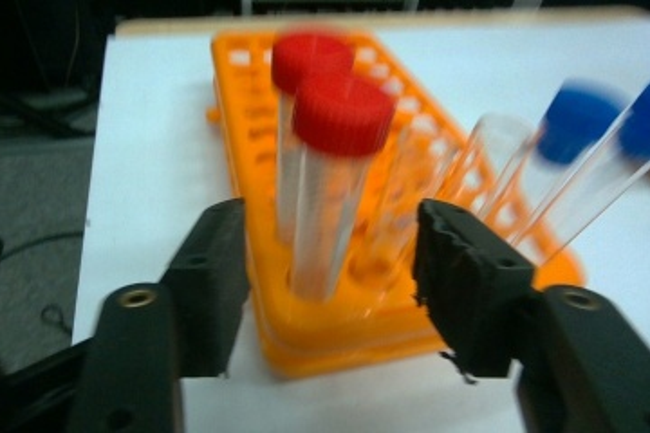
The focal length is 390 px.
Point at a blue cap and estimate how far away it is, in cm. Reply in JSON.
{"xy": [587, 105], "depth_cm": 10.2}
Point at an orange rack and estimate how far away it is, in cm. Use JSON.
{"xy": [369, 327], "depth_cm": 13.0}
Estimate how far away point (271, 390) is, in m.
0.157
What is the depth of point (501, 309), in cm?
7.0
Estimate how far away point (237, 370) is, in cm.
16.2
